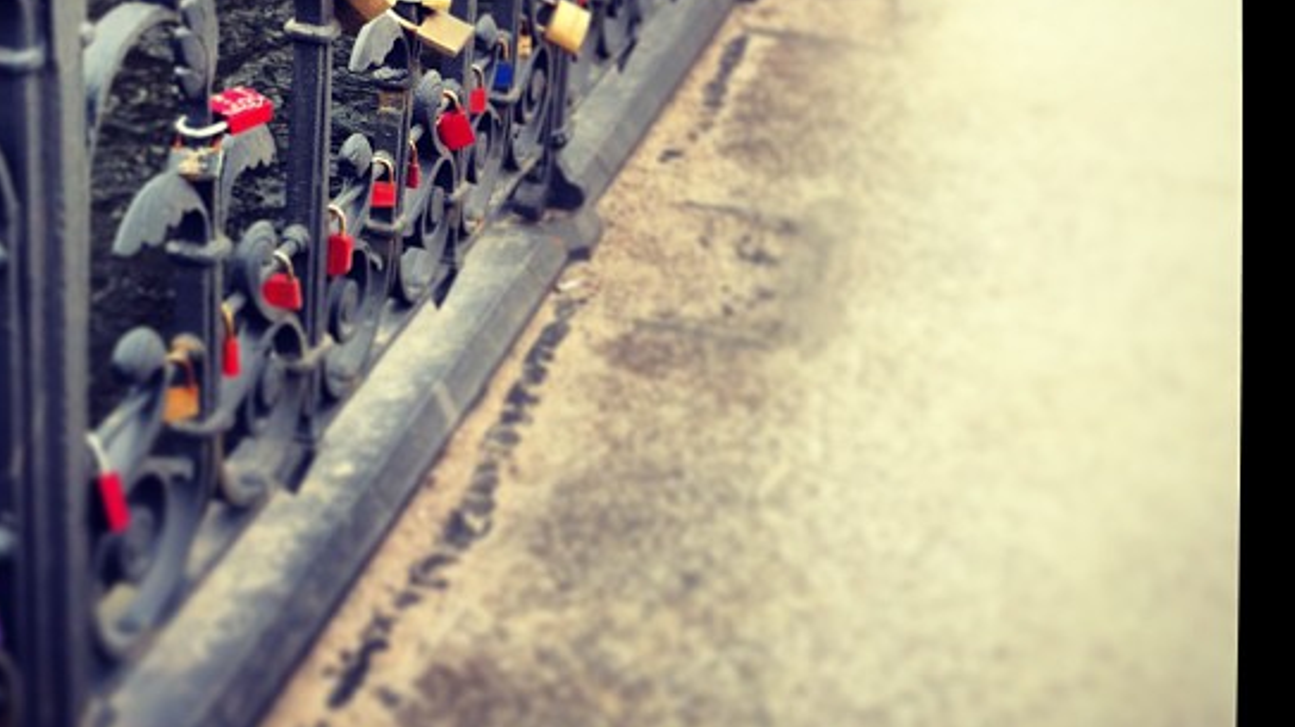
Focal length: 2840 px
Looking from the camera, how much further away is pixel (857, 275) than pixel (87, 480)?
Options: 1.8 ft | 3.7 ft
1.8 ft
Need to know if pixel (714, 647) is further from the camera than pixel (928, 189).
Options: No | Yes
No
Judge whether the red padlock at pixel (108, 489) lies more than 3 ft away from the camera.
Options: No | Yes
Yes
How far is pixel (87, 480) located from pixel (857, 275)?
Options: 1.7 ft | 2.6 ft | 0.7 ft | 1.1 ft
2.6 ft
